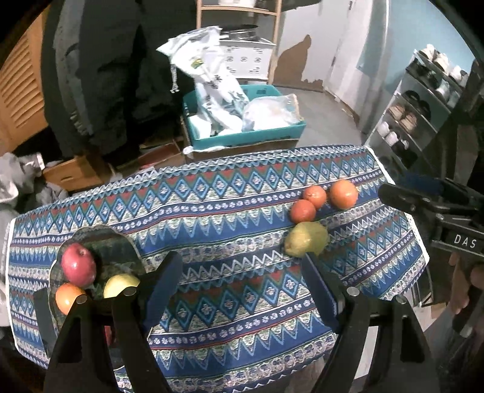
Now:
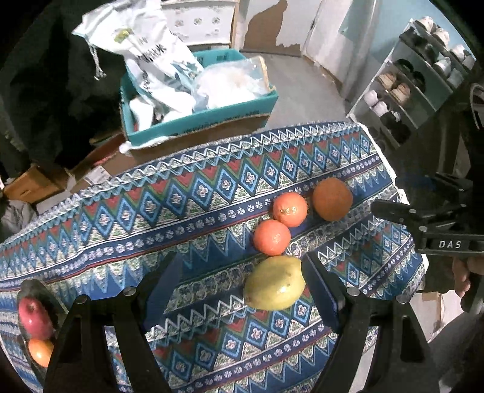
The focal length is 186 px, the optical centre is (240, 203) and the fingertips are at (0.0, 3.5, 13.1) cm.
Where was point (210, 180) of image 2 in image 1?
[262, 174]
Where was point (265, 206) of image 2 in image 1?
[297, 195]
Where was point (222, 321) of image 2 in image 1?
[265, 270]
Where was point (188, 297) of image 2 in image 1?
[243, 247]
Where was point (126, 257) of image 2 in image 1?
[198, 215]
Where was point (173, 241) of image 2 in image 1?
[235, 209]
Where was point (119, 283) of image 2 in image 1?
[189, 232]
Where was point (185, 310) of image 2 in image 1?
[240, 257]
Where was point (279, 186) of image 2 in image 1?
[306, 184]
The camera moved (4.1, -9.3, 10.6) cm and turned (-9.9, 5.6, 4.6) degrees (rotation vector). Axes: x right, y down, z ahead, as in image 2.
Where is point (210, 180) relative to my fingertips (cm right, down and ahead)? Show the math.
Match in image 1: (262, 174)
Lens distortion: small
Without the rotation = (262, 174) rotated by (9.9, -5.6, -4.6) degrees = (240, 139)
Disparity in y = 139 − 180 = -41 px
Pixels from centre = 139 − 203 = -64 px
Depth = (focal length × move down − pixels from centre × move ahead) ÷ disparity = (186 × (-9.3) − (-64) × 10.6) ÷ (-41) = (-1729.8 − (-678.4)) ÷ (-41) = -1051.4 ÷ (-41) = 25.6 cm
Right of the camera = (x − centre x) × depth ÷ focal length = (210 − 240) × 25.6 ÷ 186 = -4.1 cm
Down from the camera = (y − centre y) × depth ÷ focal length = (180 − 203) × 25.6 ÷ 186 = -3.2 cm
From the fingertips = (right, down, depth) − fingertips = (-4.1, -3.2, 25.6) − (0.0, 3.5, 13.1) = (-4.1, -6.7, 12.5) cm
If I closed now, would that point be between the fingertips? no
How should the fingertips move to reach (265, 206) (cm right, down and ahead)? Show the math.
Match in image 1: (297, 195)
Lens distortion: small
Without the rotation = (297, 195) rotated by (9.9, -5.6, -4.6) degrees = (277, 159)
Disparity in y = 159 − 206 = -47 px
Pixels from centre = 159 − 203 = -44 px
Depth = (focal length × move down − pixels from centre × move ahead) ÷ disparity = (186 × (-9.3) − (-44) × 10.6) ÷ (-47) = (-1729.8 − (-466.4)) ÷ (-47) = -1263.4 ÷ (-47) = 26.9 cm
Right of the camera = (x − centre x) × depth ÷ focal length = (265 − 240) × 26.9 ÷ 186 = 3.6 cm
Down from the camera = (y − centre y) × depth ÷ focal length = (206 − 203) × 26.9 ÷ 186 = 0.4 cm
From the fingertips = (right, down, depth) − fingertips = (3.6, 0.4, 26.9) − (0.0, 3.5, 13.1) = (3.6, -3.1, 13.8) cm
If I closed now, would that point be between the fingertips? no
